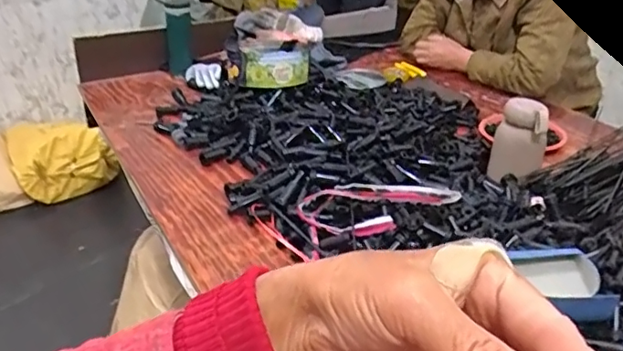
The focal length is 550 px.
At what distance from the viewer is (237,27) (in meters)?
1.654

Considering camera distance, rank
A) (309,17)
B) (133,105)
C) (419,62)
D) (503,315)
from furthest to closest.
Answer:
1. (309,17)
2. (419,62)
3. (133,105)
4. (503,315)

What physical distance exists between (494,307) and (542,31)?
4.405 ft

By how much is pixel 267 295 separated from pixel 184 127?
0.924m

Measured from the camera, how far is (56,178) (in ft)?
8.225

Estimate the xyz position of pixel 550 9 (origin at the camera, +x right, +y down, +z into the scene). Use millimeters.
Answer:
(596, -414, 1385)

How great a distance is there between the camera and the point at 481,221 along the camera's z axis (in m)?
0.746

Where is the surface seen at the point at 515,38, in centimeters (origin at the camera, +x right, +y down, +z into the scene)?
(53.1, -35.5, 144.2)

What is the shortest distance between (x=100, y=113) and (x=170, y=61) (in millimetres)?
368

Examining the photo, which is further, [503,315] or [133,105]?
[133,105]

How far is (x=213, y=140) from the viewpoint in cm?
110.3

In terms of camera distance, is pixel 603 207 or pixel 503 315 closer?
pixel 503 315

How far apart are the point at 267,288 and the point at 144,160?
2.861ft

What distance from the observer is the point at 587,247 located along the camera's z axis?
0.740 metres

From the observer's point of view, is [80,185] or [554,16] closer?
[554,16]

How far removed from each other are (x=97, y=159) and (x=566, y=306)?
2465 millimetres

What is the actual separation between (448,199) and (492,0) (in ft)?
2.929

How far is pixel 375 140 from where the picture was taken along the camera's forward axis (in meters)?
0.996

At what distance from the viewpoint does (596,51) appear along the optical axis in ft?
6.982

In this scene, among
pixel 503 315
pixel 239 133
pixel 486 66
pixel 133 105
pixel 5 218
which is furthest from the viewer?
pixel 5 218

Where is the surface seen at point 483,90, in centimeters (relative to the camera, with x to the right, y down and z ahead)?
(45.6, -22.4, 146.8)

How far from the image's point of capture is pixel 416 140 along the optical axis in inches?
41.21

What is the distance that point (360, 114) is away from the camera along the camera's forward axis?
3.727 feet
